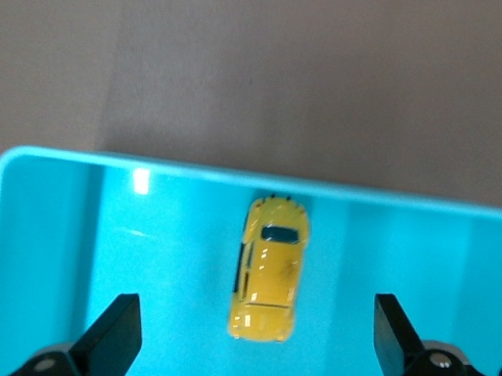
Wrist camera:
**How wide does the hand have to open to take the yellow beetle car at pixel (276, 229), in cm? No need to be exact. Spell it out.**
four centimetres

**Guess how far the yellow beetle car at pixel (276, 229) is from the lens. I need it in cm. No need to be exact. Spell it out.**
twenty-six centimetres

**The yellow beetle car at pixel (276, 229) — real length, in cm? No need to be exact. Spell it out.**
ten centimetres

